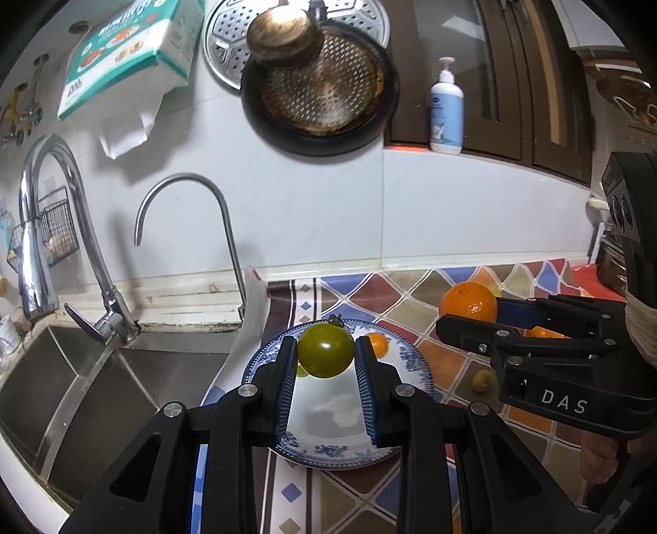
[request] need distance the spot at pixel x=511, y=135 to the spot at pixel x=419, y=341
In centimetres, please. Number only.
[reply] 49.4
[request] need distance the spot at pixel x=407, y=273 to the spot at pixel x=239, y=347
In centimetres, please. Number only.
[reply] 29.2
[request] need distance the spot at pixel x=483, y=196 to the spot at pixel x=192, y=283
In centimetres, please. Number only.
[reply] 56.2
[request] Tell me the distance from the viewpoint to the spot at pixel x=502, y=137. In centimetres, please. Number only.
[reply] 38.1
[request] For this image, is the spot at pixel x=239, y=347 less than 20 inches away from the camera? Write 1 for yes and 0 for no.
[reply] 1
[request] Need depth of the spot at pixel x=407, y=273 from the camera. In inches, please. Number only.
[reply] 16.4
